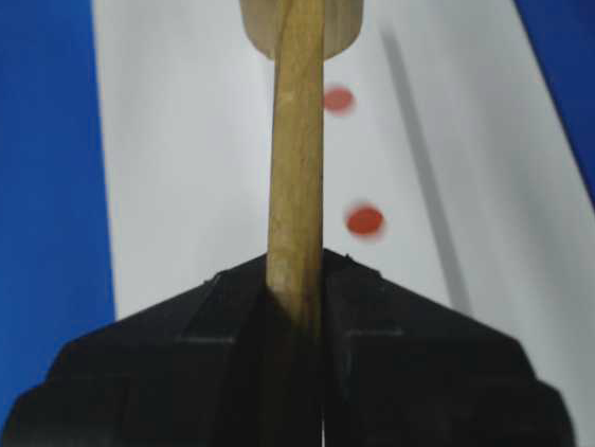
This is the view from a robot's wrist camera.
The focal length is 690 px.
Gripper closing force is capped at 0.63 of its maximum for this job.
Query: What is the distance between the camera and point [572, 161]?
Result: 33.6 cm
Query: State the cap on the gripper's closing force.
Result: 0.63 of maximum
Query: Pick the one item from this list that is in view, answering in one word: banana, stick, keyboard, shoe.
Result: Stick
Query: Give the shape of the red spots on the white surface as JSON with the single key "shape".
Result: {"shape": "round"}
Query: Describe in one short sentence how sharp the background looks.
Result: The background is blurry and out of focus.
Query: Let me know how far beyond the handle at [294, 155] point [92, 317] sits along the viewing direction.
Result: 17.7 cm
